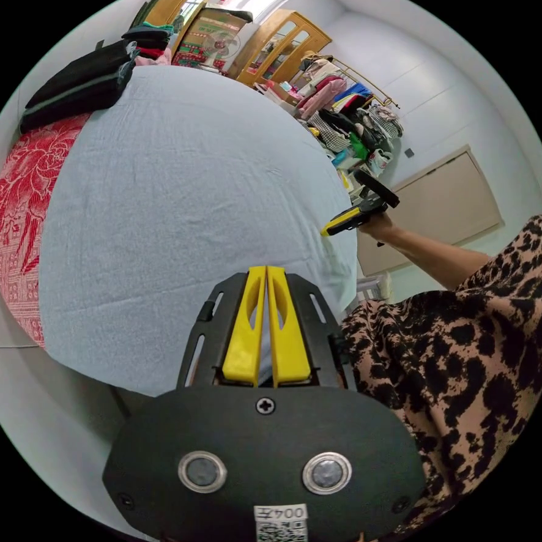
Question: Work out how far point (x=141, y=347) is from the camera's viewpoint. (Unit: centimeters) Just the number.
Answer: 16.2

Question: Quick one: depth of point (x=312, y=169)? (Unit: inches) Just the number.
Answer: 22.7

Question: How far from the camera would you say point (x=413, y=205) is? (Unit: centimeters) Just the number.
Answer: 161.9

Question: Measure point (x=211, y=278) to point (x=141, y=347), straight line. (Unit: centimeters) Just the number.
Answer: 13.8

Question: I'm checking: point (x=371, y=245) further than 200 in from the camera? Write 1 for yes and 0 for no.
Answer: 0

